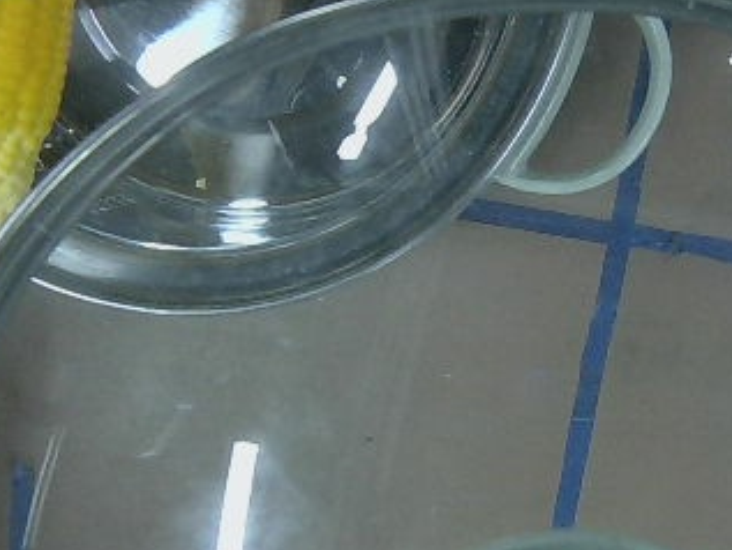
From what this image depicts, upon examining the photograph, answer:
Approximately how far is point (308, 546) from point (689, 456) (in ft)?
0.581

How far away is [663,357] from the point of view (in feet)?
1.487

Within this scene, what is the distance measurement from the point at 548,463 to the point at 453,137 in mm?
196

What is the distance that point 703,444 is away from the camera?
1.499ft

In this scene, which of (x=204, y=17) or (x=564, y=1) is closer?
(x=564, y=1)

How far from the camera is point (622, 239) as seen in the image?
447 mm

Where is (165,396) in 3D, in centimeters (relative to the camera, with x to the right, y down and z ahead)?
(-8.6, 5.3, 47.4)

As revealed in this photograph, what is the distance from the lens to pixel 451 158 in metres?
0.329

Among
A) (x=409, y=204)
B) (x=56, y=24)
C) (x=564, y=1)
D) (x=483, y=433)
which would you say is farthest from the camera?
(x=483, y=433)

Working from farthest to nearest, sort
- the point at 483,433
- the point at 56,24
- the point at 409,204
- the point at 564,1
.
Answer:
the point at 483,433 > the point at 409,204 > the point at 56,24 > the point at 564,1

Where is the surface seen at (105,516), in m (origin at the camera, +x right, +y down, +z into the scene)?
(-0.113, 0.106, 0.480)

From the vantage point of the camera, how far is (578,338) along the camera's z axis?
45.7 cm

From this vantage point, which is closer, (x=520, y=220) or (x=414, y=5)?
(x=414, y=5)

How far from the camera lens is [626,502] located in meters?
0.466

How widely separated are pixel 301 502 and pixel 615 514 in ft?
0.466

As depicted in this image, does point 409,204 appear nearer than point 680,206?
Yes

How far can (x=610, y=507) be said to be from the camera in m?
0.467

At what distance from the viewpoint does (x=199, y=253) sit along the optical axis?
1.125 ft

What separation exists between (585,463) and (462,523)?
0.204 feet

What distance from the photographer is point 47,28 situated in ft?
1.018

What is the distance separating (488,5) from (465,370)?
0.291 metres

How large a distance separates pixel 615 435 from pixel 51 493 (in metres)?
0.245

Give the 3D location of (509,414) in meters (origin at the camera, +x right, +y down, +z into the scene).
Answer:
(0.063, 0.062, 0.467)
